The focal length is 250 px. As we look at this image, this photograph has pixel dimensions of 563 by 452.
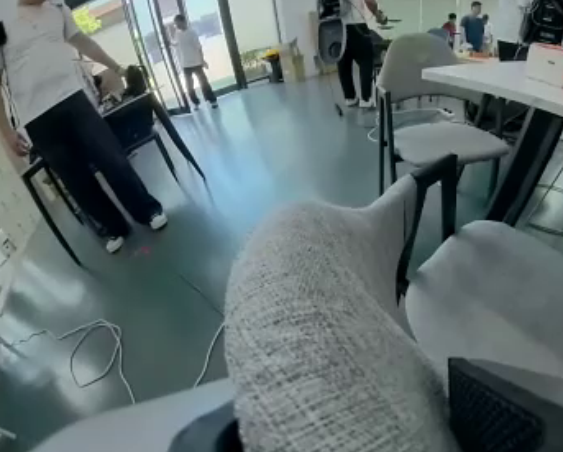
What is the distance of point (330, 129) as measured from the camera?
224.4 centimetres

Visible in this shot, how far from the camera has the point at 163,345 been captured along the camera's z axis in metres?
1.046

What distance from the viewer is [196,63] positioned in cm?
427.8

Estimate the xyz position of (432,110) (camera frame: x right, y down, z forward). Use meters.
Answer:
(1.475, -1.259, 2.116)

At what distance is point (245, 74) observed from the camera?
4700 mm

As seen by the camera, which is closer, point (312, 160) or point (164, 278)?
point (164, 278)

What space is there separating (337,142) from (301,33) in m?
3.678

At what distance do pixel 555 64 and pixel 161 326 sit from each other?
1.560 meters

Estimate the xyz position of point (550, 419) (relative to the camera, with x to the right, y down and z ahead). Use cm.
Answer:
(5.7, 4.8, 2.4)

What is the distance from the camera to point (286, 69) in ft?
14.200

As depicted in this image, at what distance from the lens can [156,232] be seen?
173.3 centimetres

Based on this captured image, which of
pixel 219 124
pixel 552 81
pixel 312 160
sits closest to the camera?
pixel 552 81

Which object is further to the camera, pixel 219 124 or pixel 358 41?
pixel 219 124

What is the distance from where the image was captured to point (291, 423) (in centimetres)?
5.6

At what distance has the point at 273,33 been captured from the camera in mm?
4352

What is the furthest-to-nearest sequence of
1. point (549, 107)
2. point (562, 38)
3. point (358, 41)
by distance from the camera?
point (358, 41) → point (562, 38) → point (549, 107)

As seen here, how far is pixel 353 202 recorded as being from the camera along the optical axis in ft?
4.408

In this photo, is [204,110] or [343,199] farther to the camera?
[204,110]

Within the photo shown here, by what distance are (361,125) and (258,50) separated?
3.626 metres

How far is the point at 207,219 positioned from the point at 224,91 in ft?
13.402

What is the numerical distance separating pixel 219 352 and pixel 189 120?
3900mm

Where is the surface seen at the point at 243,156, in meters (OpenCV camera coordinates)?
(-0.346, -0.599, 2.260)

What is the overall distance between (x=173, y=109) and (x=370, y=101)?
3.697 m
